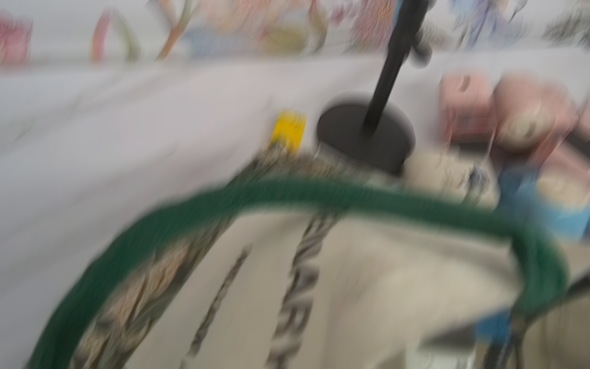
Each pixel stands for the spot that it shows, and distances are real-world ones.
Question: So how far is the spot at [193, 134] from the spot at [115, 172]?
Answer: 3.3 inches

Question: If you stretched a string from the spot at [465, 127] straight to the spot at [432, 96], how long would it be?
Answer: 5.0 inches

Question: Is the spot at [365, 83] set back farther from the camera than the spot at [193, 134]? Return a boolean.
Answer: True

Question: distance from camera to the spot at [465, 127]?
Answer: 19.0 inches

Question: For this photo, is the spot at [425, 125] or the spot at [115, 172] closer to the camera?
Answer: The spot at [115, 172]

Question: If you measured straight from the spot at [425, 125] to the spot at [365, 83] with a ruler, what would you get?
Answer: 3.7 inches

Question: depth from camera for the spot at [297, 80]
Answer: 22.5 inches

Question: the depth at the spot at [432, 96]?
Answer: 23.6 inches

